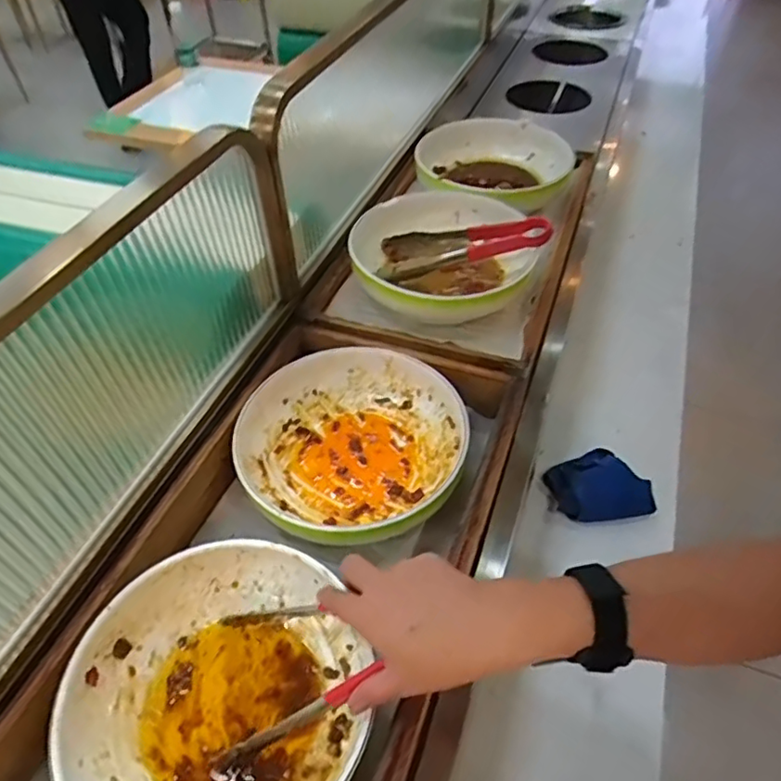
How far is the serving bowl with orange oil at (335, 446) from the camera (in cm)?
66.3
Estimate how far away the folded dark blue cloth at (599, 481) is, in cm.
80.6
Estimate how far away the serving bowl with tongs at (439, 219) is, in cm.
80.5
